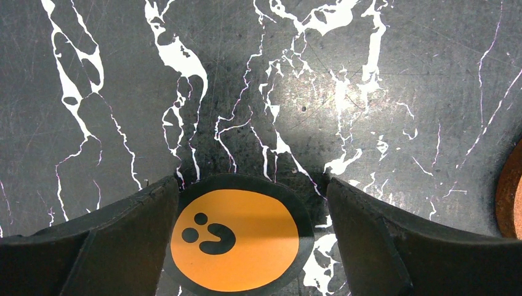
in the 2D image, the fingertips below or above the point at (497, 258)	above
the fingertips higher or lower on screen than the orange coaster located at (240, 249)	higher
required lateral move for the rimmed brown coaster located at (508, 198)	right
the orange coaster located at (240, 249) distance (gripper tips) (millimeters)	42
